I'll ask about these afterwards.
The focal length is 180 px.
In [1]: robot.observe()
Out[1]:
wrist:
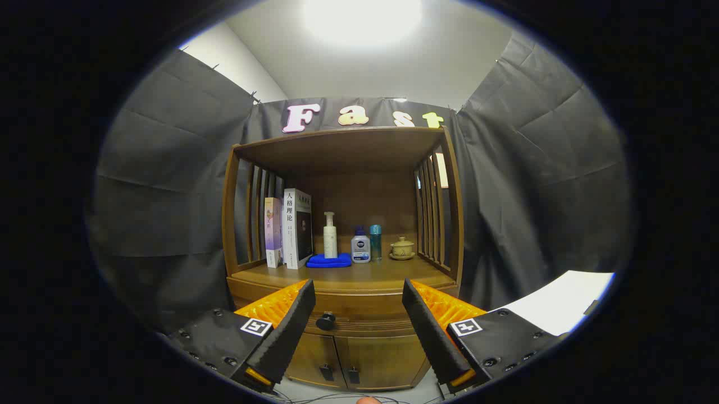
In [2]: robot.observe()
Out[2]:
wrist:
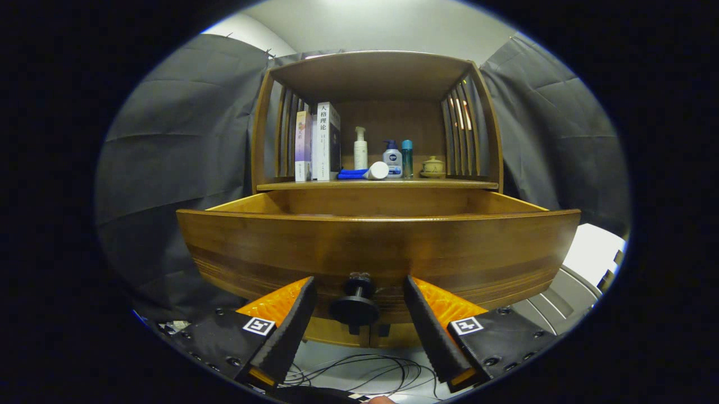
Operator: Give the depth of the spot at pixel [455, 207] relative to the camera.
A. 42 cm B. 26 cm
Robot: A
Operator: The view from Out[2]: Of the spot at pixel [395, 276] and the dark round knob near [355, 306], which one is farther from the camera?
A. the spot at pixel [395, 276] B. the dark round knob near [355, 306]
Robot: A
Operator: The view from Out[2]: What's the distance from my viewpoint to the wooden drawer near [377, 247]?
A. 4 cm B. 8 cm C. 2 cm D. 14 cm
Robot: D
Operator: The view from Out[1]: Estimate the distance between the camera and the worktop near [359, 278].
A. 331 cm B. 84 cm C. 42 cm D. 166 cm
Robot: C
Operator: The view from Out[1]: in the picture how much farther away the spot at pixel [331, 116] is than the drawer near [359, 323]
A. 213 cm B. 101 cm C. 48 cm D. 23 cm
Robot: B
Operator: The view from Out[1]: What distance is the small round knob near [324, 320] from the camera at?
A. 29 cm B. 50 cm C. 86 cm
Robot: A
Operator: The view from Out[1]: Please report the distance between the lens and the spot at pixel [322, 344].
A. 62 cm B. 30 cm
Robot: B
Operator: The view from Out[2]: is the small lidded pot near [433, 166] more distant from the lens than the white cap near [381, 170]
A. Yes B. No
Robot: A
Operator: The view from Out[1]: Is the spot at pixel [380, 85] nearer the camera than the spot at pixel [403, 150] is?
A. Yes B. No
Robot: B
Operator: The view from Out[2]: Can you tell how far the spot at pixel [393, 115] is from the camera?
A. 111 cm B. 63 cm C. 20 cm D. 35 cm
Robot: B
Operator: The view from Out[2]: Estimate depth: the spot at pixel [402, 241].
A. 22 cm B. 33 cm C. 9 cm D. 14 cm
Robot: D
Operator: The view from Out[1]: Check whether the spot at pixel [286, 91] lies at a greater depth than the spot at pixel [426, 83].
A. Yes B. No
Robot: A
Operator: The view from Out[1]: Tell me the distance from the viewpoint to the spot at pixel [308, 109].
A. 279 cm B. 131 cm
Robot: B
